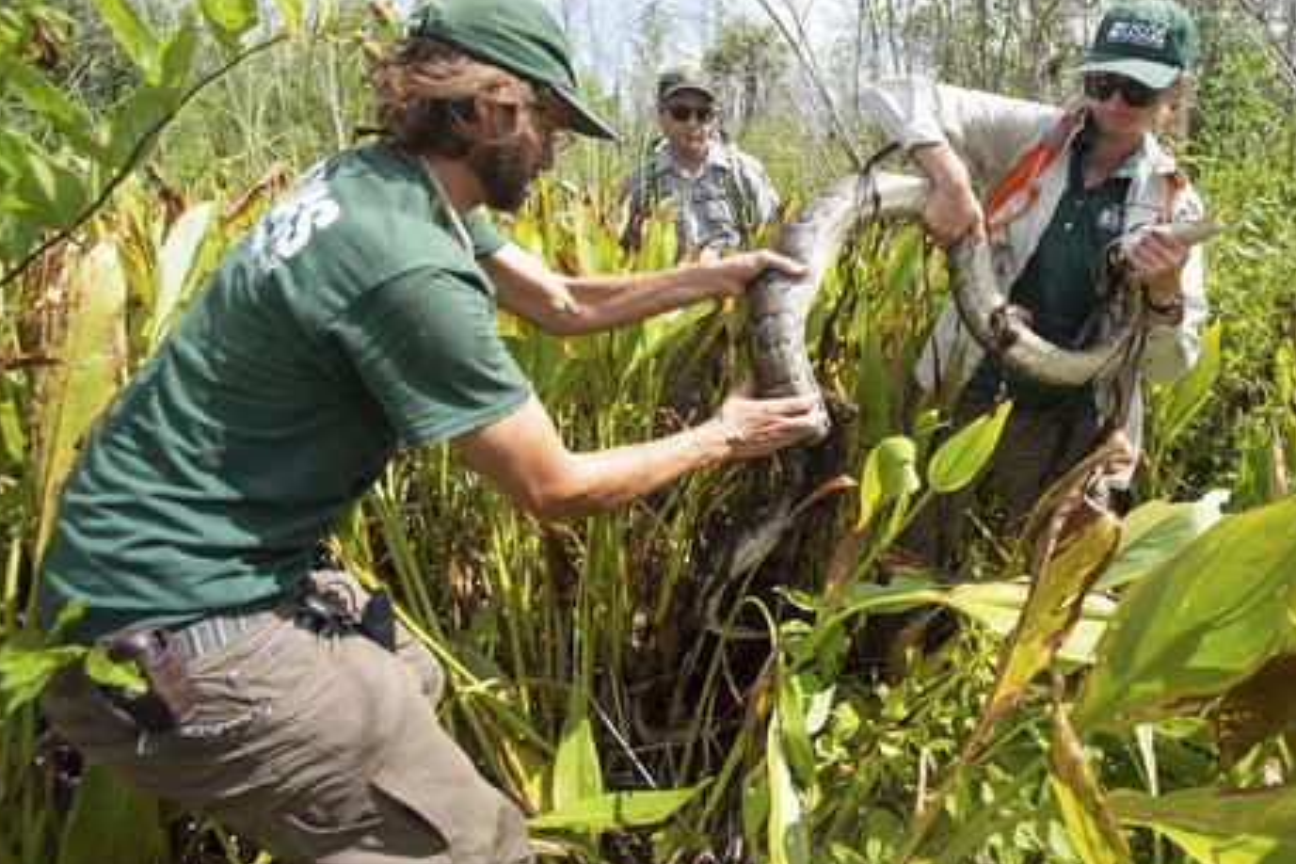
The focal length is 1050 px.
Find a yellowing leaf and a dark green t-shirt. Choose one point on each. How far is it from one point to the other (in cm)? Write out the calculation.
Yellowing leaf: at (1215, 611), depth ≈ 95.5 cm
Dark green t-shirt: at (283, 399), depth ≈ 122.0 cm
Offset in the image plane ≈ 98.3 cm
Depth offset = 122.0 − 95.5 = 26.5 cm
Straight-line distance = √(offset in the image plane² + depth offset²) = √(98.3² + 26.5²) = 101.8 cm
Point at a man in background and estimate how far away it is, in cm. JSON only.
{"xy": [1060, 241], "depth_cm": 201.8}
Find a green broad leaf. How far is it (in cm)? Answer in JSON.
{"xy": [77, 371], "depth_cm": 132.1}
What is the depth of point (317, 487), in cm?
126.3
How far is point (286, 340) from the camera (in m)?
1.198
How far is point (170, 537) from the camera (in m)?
1.186
